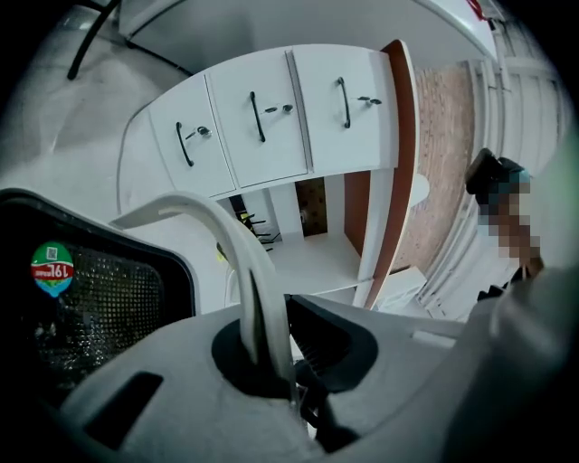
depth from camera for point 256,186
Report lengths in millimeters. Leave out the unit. 334
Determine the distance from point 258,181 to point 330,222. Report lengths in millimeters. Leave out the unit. 669
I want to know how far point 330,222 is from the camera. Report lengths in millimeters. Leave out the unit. 890
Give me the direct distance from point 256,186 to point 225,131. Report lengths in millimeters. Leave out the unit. 151
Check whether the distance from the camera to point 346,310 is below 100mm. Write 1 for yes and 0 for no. 1
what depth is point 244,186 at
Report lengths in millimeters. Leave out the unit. 332
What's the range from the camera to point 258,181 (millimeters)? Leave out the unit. 326
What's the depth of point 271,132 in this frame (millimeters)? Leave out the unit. 267
